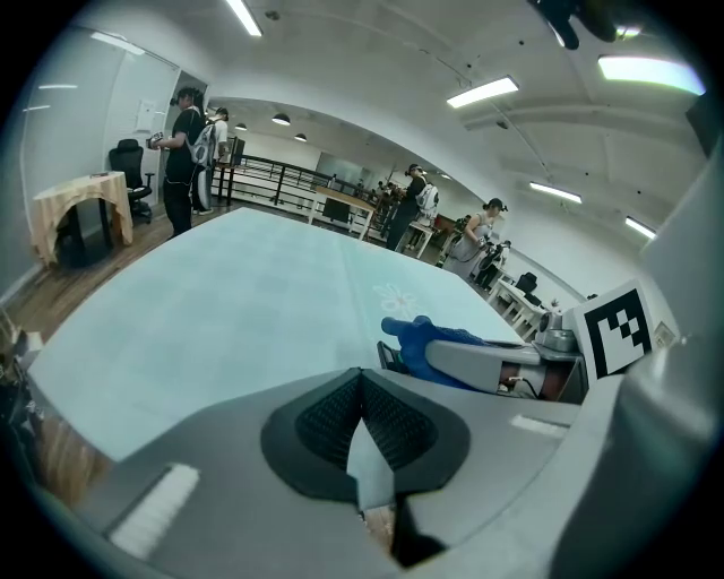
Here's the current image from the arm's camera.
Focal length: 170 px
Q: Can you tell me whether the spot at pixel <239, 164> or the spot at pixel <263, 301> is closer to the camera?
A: the spot at pixel <263, 301>
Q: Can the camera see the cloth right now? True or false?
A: true
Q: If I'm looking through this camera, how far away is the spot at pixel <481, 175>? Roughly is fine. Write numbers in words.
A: three thousand four hundred seventeen millimetres
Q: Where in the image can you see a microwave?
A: microwave not found
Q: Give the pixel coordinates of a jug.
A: not in view
